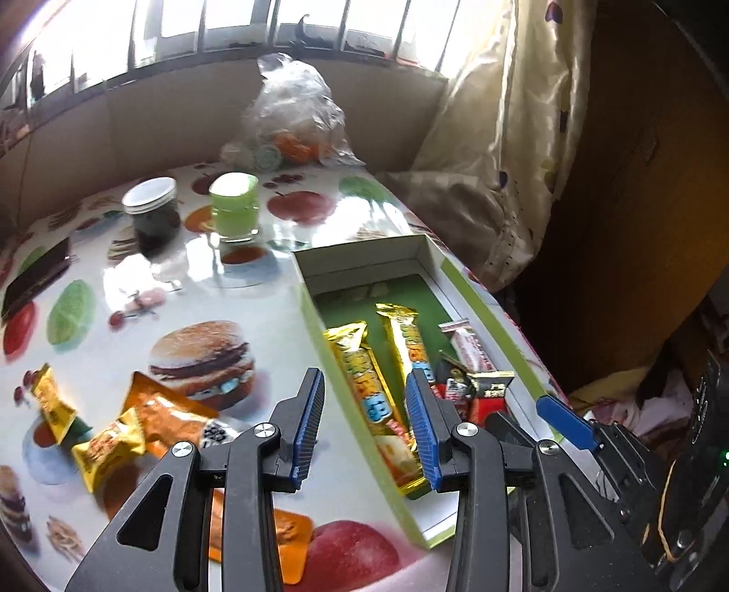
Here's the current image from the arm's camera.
Q1. What is the depth value of the green jar @ (235, 205)? Measure in millimetres. Reply in plain English.
A1. I'd estimate 249 millimetres.

Q2. How far is the spot at (521, 242) from the dark jar @ (153, 214)? Measure in millimetres. Reply in plain English.
A2. Roughly 669 millimetres.

Q3. which one closer to camera, the orange pouch @ (173, 417) or the spot at (135, 184)? Reply in plain English.
A3. I'd say the orange pouch @ (173, 417).

